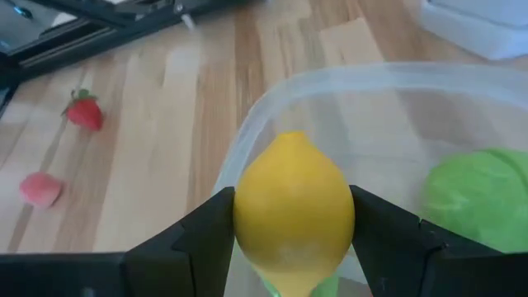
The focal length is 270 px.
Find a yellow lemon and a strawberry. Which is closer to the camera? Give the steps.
Yellow lemon: pixel (294, 203), depth ≈ 7.9 cm
Strawberry: pixel (83, 112), depth ≈ 28.2 cm
Depths: 7.9 < 28.2
Closer to the camera: yellow lemon
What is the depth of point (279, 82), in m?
0.244
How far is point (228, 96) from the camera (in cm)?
25.6
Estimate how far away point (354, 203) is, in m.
0.093
